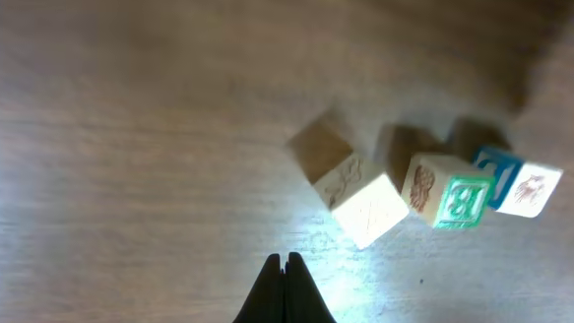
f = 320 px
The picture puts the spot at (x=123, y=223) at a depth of 15.2 centimetres.
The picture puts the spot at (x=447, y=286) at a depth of 22.9 centimetres.
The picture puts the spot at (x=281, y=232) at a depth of 17.6 centimetres.
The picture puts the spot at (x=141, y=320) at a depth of 17.4 centimetres.
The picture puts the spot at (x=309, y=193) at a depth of 17.2 centimetres.
